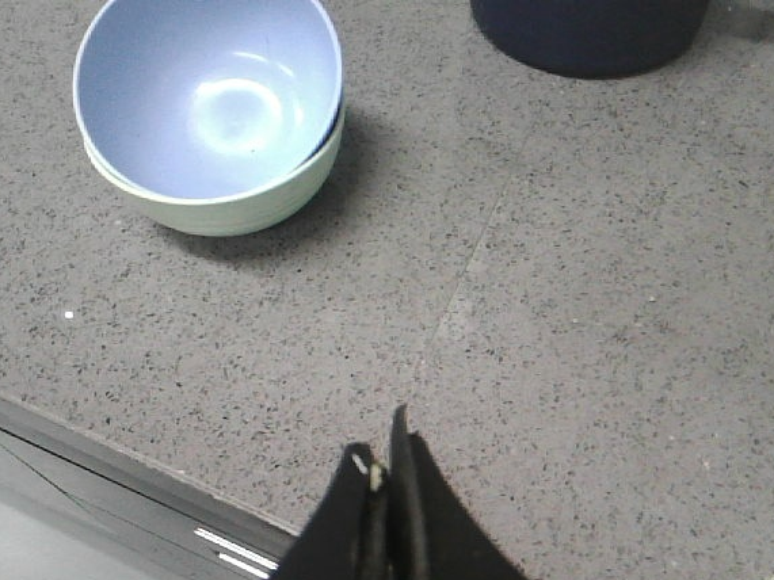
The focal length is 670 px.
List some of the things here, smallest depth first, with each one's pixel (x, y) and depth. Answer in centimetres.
- light green bowl: [262, 208]; 32.2 cm
- light blue bowl: [182, 99]; 37.3 cm
- black pot: [572, 38]; 40.8 cm

